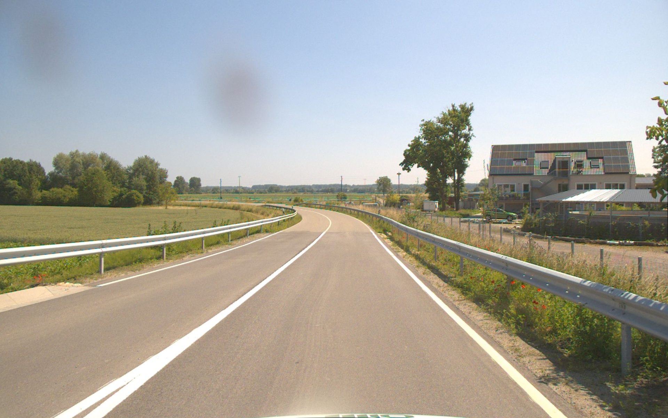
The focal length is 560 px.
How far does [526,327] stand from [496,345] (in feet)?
3.42

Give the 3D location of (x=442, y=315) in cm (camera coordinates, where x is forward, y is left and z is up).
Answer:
(832, -153, -155)

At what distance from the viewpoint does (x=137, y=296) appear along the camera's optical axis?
9846 mm

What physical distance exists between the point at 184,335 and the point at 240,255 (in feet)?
39.1

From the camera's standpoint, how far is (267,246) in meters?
22.8

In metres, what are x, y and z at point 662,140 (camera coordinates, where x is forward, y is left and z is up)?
(6.34, -3.65, 0.70)

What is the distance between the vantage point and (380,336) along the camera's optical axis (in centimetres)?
690

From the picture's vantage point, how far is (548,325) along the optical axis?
296 inches

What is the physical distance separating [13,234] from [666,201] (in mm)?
55324

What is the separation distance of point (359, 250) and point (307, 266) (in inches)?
243

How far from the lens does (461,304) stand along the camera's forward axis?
9455mm

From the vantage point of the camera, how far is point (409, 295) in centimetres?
1015

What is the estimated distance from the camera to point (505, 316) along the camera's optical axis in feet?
26.1

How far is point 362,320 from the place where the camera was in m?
7.83

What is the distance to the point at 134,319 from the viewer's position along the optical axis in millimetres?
7710

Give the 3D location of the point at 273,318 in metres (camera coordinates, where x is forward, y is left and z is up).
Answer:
(7.71, 0.90, -1.48)

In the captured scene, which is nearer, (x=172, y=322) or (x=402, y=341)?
(x=402, y=341)

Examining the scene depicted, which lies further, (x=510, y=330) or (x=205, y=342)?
(x=510, y=330)

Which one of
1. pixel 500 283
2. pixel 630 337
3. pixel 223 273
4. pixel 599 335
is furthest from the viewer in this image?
pixel 223 273

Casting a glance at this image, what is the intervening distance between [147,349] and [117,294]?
4.72 metres

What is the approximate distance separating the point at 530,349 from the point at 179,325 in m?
4.30

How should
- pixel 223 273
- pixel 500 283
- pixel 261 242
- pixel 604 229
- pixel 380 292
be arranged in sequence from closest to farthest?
pixel 500 283
pixel 380 292
pixel 223 273
pixel 261 242
pixel 604 229

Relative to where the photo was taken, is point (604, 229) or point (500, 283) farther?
point (604, 229)
